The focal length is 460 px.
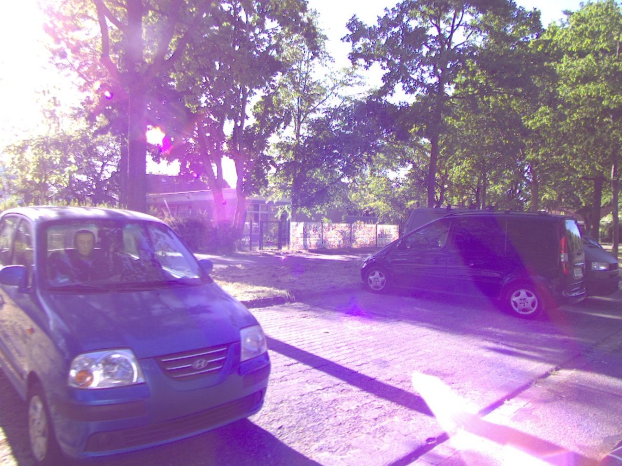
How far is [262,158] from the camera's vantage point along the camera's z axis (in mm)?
24031

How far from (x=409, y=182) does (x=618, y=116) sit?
17.4m

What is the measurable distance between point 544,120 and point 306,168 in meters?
10.8

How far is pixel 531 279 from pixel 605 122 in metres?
14.7

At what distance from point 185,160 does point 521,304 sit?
18.2 meters

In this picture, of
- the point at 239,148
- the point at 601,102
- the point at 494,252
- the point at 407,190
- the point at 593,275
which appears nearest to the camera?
the point at 494,252

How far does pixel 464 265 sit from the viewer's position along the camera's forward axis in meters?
9.10

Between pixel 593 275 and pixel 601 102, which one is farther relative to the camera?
pixel 601 102

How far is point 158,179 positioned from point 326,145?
1897 inches

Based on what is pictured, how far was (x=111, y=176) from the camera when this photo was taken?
108ft

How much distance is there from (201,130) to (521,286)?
16.1 m

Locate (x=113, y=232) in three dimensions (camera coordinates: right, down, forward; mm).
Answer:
(-1916, -7, 4268)

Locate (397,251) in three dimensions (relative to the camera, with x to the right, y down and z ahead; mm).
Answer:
(1776, 372, 9989)

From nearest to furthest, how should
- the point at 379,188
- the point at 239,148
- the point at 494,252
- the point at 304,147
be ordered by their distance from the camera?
1. the point at 494,252
2. the point at 239,148
3. the point at 304,147
4. the point at 379,188

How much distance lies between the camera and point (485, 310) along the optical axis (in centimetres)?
867

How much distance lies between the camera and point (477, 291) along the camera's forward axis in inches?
355

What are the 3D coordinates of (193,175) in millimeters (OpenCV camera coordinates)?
(-6310, -2984, 23994)

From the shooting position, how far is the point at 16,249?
4.30 metres

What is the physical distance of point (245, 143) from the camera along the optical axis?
25.7 metres

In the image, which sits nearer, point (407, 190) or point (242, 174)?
point (242, 174)

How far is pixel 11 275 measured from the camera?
114 inches

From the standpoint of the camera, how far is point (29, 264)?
11.9ft

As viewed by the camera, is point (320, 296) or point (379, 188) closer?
point (320, 296)
